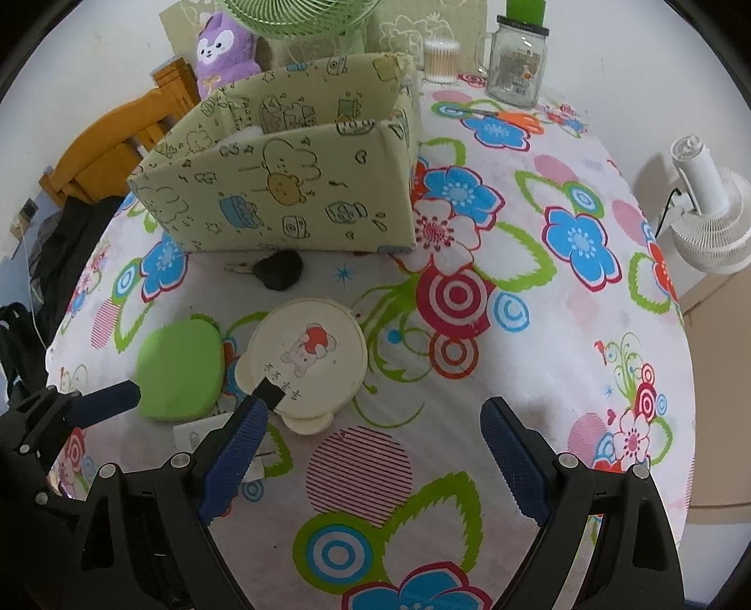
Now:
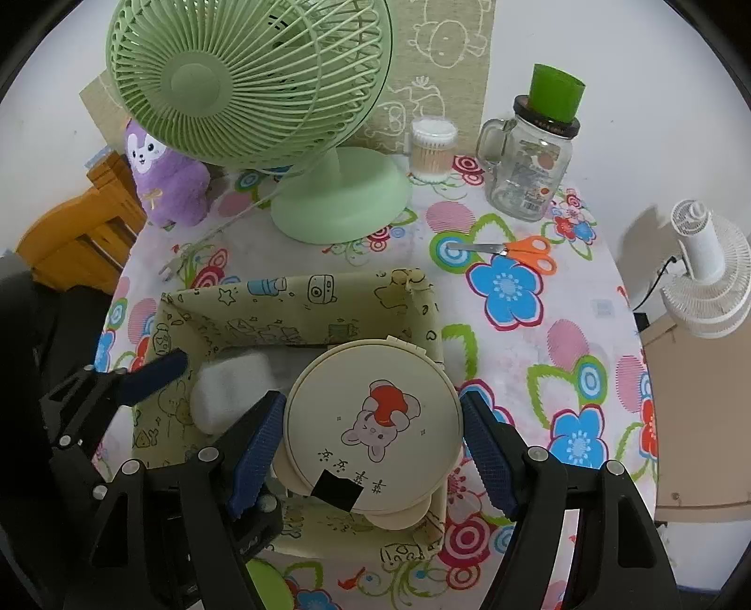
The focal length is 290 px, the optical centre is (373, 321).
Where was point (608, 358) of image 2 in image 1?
[601, 194]
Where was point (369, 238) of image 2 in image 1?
hidden
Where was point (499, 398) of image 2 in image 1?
[487, 181]
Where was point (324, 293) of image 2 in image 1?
[338, 65]
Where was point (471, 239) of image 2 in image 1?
[467, 107]
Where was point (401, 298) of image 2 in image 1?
[393, 70]
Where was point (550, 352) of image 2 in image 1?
[538, 168]
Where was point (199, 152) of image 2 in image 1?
[268, 19]
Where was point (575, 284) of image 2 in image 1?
[563, 144]
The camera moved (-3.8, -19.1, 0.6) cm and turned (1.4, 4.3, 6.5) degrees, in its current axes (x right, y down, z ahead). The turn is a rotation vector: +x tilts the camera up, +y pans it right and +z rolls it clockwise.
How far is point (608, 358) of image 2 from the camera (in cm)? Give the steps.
Match in image 1: (601, 194)
Lens distortion: too large to triangulate
Depth ≈ 22.3 cm
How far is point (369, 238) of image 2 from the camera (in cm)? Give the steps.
Match in image 1: hidden, so can't triangulate
Depth ≈ 29.9 cm
